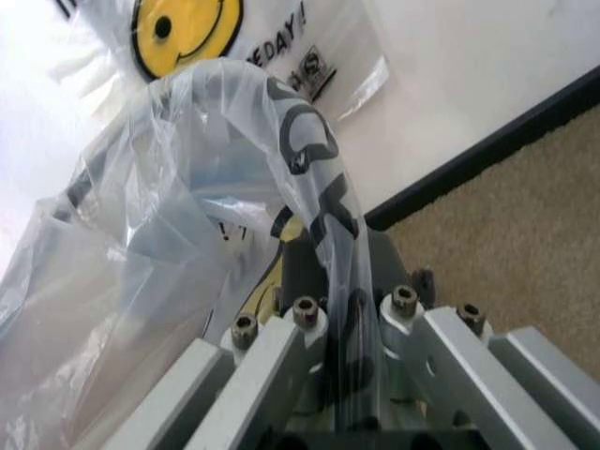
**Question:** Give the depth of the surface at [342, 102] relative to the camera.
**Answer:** Roughly 384 mm.

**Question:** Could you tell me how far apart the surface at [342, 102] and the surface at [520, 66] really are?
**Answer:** Approximately 236 mm.

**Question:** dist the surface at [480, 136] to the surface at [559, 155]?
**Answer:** Just about 106 mm.

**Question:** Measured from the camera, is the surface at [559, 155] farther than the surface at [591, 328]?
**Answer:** Yes.

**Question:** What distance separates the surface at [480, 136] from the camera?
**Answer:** Roughly 457 mm from the viewpoint.

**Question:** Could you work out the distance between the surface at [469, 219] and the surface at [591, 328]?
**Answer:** About 175 mm, straight-line.

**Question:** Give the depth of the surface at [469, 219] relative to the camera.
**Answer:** 481 mm from the camera.

